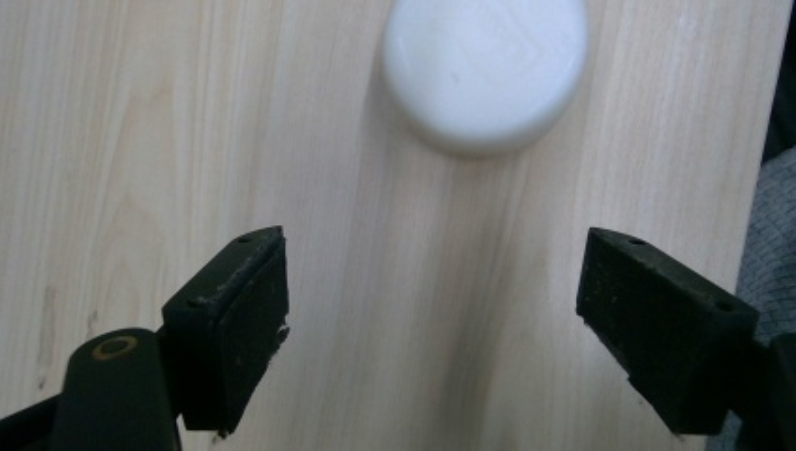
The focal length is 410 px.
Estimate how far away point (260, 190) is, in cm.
17.6
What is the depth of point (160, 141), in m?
0.184
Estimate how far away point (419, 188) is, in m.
0.165
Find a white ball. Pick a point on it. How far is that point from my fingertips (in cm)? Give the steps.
Where the fingertips would meet: at (432, 252), depth ≈ 11.4 cm
White ball: at (485, 59), depth ≈ 12.3 cm
Forward = object depth - fingertip depth = 12.3 - 11.4 = 0.9 cm
Right of the fingertips ≈ 1.7 cm
Down from the fingertips ≈ -5.8 cm
Straight-line distance = √(forward² + right² + down²) = √(0.9² + 1.7² + (-5.8)²) = 6.1 cm
